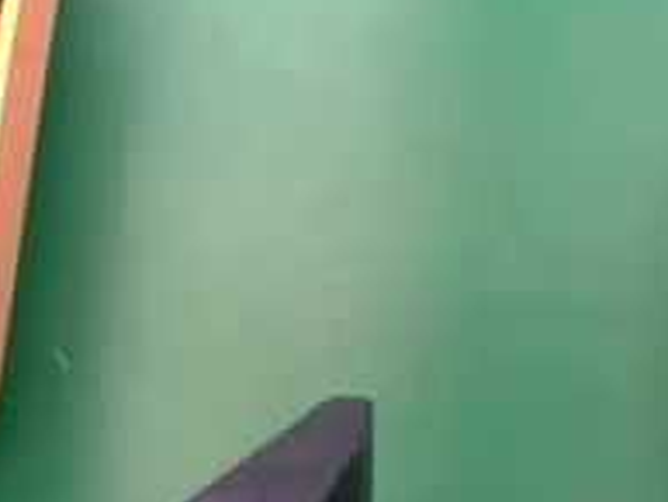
[INFO] depth to point (84,126): 0.266 metres
[INFO] point (282,143) distance from lens: 0.264 metres
[INFO] line length point (282,143) to point (19,330): 0.072 metres
